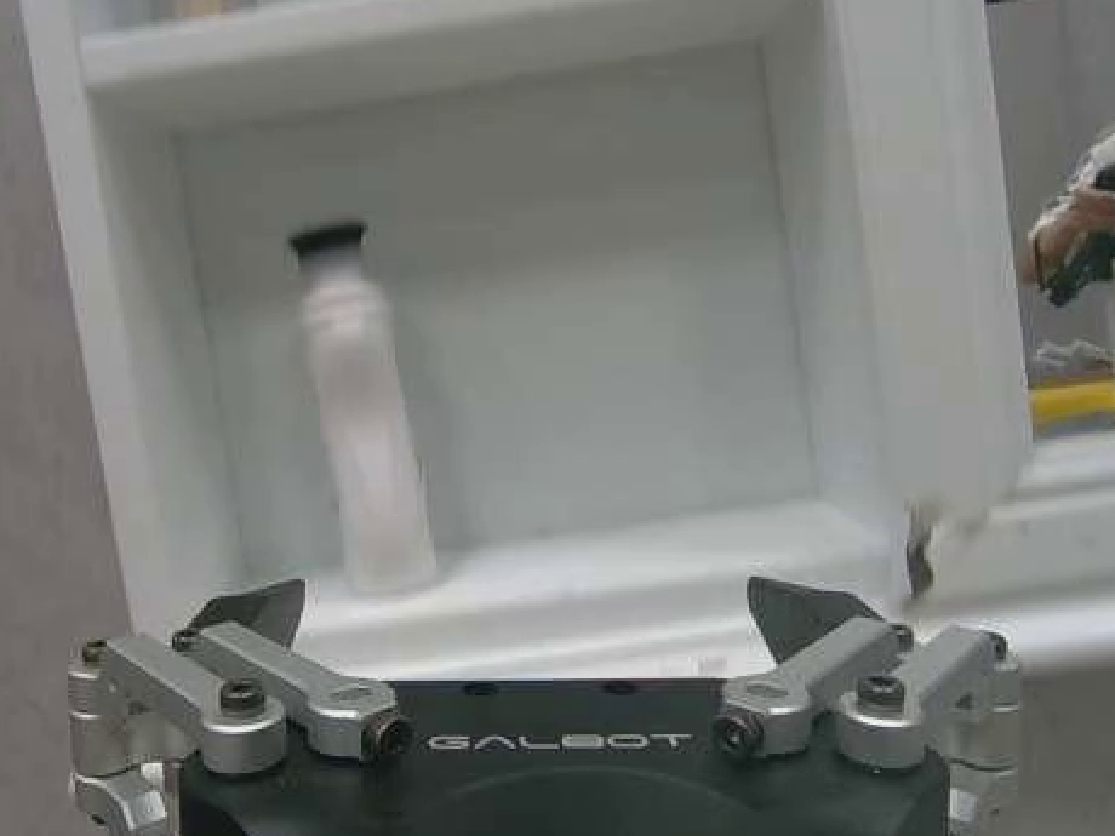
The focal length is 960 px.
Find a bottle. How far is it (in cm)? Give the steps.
Pixel: (364, 410)
Edge pixels: (320, 428), (406, 412)
Size in pixels = sqrt((406 - 320)^2 + (428 - 412)^2) = 87 px
Real size: about 3.4 cm
Distance = focal length * real size / size in pixels = 960 * 3.4 / 87 = 37.5 cm
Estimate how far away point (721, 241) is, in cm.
42.8
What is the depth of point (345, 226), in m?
0.384
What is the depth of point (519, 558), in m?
0.408
